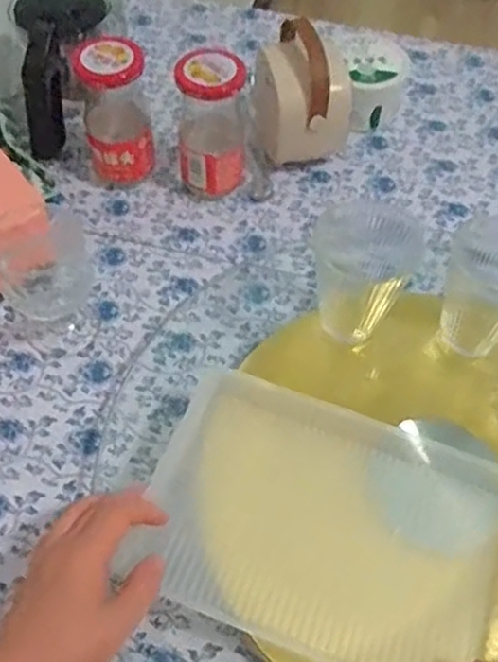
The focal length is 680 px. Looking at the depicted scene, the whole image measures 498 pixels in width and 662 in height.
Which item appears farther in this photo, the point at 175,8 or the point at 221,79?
the point at 175,8

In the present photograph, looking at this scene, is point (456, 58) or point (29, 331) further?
point (456, 58)

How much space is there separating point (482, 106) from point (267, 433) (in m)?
0.490

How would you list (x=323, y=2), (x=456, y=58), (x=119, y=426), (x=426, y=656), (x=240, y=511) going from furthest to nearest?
(x=323, y=2) > (x=456, y=58) > (x=119, y=426) > (x=240, y=511) > (x=426, y=656)

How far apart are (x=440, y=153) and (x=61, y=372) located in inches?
17.33

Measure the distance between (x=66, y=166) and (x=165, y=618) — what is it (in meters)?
0.436

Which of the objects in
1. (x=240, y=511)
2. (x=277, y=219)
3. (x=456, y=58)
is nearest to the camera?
(x=240, y=511)

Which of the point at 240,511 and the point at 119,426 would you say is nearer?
the point at 240,511

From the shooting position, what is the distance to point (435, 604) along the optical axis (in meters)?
0.419

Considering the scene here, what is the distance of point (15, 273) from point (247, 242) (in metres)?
0.211

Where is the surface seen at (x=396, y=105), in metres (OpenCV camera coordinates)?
(0.160, -0.245, 0.752)

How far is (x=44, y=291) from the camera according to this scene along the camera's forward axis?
0.508 metres

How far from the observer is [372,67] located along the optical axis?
27.40 inches

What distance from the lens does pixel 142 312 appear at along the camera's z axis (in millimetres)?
580

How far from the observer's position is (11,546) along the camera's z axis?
465 mm

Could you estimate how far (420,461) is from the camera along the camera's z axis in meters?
0.462

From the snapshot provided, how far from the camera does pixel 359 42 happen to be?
0.721 metres

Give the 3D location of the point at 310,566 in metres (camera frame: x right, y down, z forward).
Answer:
(0.039, 0.151, 0.431)

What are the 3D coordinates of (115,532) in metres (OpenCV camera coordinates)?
(-0.074, 0.111, 0.372)

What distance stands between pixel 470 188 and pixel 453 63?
208 mm

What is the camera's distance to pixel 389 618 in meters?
0.414

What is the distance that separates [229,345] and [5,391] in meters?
0.180

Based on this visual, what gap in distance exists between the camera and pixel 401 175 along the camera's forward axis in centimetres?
69.0
